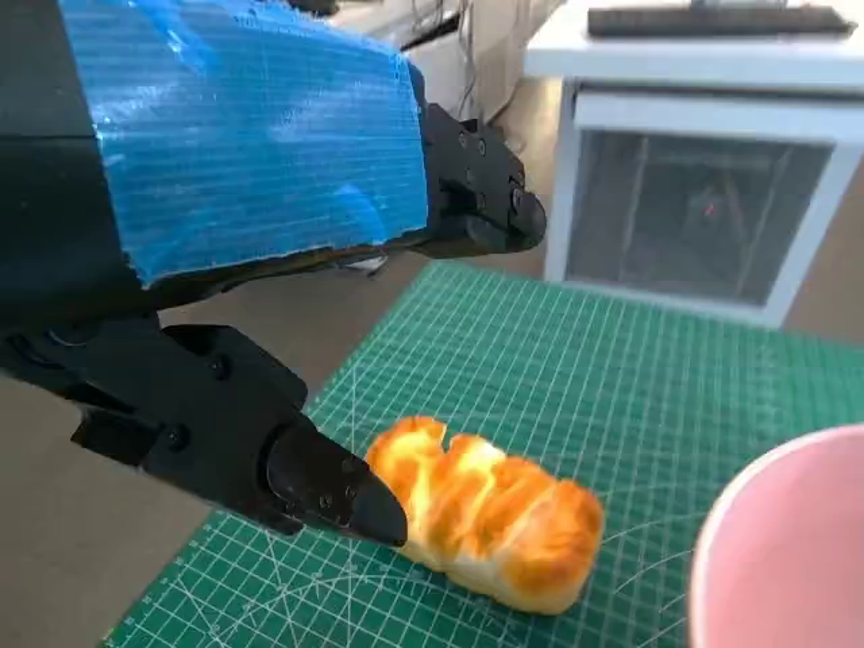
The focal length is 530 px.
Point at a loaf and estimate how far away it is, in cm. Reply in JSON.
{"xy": [510, 532], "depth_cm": 20.9}
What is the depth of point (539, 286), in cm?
41.3
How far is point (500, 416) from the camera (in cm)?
31.0
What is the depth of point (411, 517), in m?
0.226
